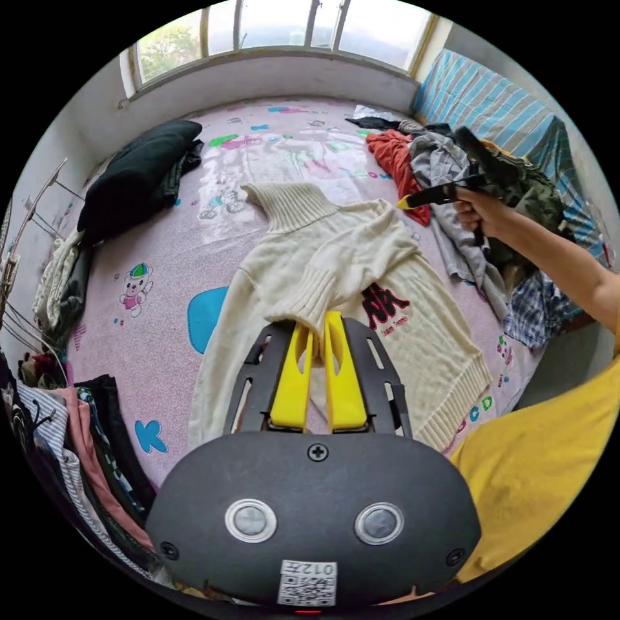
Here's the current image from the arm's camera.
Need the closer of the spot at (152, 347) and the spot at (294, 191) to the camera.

That's the spot at (152, 347).

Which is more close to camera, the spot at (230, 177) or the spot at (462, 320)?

That's the spot at (462, 320).

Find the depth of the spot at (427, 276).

The spot at (427, 276) sits about 465 millimetres away.

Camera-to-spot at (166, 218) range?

440 millimetres, roughly.

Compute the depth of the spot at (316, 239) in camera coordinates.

The depth is 446 millimetres.

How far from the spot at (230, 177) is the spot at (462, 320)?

Roughly 919 millimetres.

